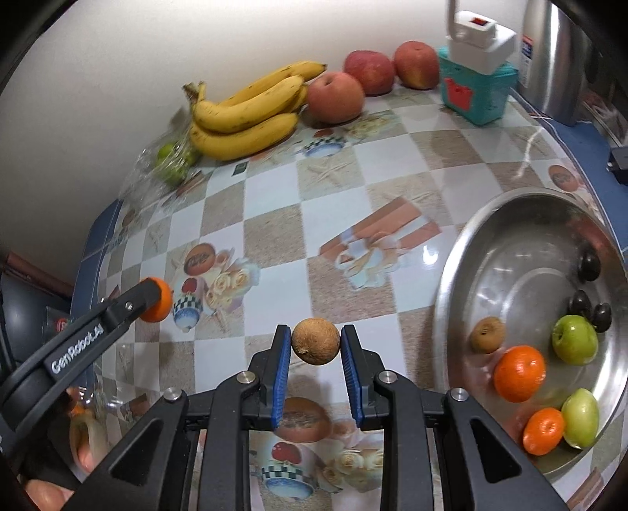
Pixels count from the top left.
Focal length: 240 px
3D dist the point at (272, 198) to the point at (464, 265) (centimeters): 20
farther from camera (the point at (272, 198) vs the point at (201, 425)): point at (272, 198)
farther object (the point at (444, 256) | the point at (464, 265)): point at (444, 256)
